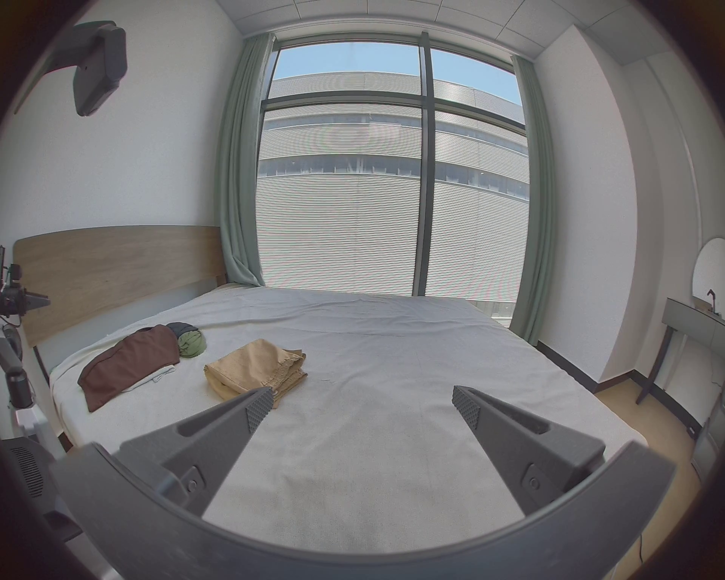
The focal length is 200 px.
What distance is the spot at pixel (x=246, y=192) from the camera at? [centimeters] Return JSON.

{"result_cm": 126.3}

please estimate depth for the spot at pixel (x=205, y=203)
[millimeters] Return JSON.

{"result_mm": 1193}

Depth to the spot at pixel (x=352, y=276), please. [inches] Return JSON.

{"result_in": 61.4}

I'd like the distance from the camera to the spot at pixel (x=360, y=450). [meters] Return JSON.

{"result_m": 0.311}

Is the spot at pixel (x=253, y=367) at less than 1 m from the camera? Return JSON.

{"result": true}

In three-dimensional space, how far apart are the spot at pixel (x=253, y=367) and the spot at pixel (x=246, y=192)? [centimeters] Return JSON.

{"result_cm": 137.2}

